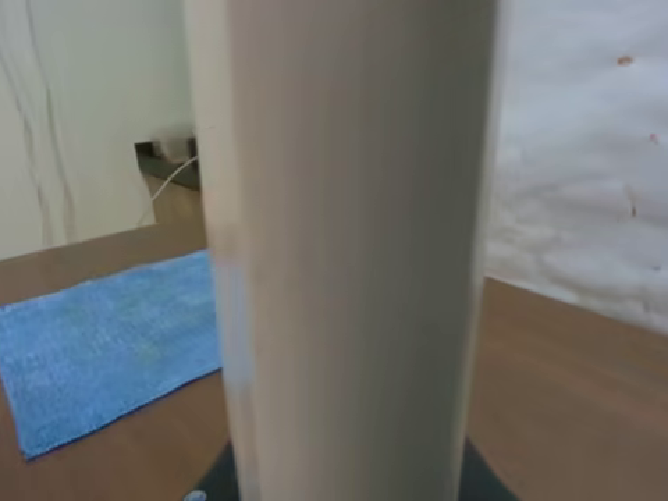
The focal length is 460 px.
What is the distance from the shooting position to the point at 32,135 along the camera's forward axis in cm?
120.7

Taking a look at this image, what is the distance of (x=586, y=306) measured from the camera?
0.478 m

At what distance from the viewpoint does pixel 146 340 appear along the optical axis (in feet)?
1.537

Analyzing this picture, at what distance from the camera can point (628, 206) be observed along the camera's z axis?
426 millimetres

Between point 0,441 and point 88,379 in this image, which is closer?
point 0,441

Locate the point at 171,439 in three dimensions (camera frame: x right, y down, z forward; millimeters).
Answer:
(-120, 140, 339)

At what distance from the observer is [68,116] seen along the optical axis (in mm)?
1239

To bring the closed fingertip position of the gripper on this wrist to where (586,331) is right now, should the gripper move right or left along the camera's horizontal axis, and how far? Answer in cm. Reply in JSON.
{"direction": "right", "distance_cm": 24.2}

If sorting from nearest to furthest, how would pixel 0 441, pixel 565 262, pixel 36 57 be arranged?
pixel 0 441 < pixel 565 262 < pixel 36 57

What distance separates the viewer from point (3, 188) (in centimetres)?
120.1

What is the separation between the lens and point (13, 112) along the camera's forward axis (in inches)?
46.21

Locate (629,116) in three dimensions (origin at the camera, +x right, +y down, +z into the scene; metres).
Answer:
(0.272, -0.123, 0.409)

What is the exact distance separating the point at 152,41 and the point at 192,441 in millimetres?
1282

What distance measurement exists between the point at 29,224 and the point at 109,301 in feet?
2.947

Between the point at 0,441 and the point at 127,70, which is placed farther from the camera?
the point at 127,70

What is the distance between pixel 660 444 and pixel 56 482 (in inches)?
16.17

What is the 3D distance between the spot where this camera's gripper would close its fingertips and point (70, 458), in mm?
321

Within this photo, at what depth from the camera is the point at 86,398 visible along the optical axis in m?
0.387

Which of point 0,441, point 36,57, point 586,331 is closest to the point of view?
point 0,441

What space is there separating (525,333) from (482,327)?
4.1 centimetres

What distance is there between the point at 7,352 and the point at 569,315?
1.883 ft

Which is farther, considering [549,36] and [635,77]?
[549,36]

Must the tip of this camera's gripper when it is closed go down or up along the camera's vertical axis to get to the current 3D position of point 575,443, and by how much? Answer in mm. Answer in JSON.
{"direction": "down", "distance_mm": 102}

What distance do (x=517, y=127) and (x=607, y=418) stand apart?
1.004ft

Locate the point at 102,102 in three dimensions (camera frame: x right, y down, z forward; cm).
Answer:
(-63.7, -40.9, 127.3)

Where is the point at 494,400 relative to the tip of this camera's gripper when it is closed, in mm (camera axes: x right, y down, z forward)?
(124, 87, 255)

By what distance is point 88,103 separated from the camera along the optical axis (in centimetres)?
125.8
